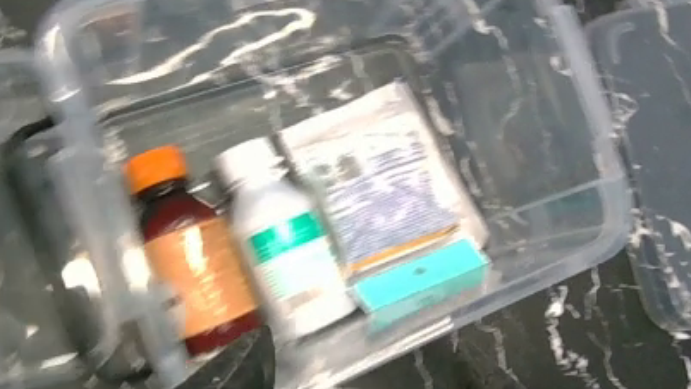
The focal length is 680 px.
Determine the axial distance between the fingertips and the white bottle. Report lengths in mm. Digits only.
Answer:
146
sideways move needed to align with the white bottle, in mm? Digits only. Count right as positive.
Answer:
-42
